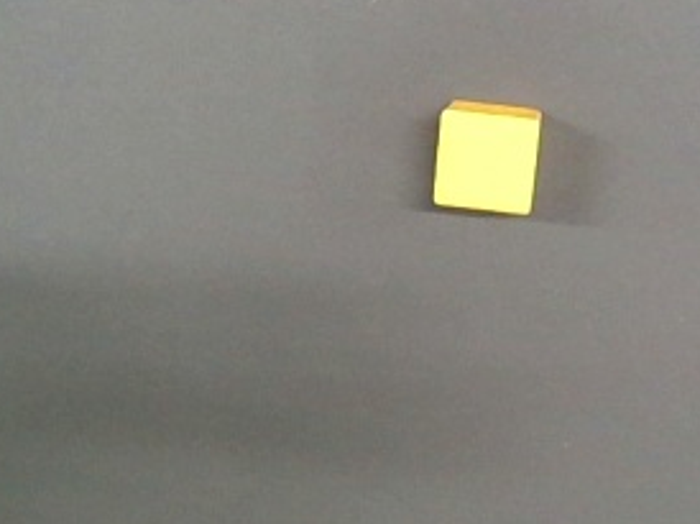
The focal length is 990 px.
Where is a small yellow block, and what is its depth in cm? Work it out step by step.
Position in the image: (486, 139)
Endpoints: (481, 211), (493, 106)
Apparent size = √((493 - 481)² + (211 - 106)²) = 106 px
Real size ≈ 5.4 cm
Depth = focal length · real size / apparent size = 990 · 5.4 / 106 = 50.4 cm
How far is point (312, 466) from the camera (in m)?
0.596
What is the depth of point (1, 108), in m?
0.560
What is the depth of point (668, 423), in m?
0.581
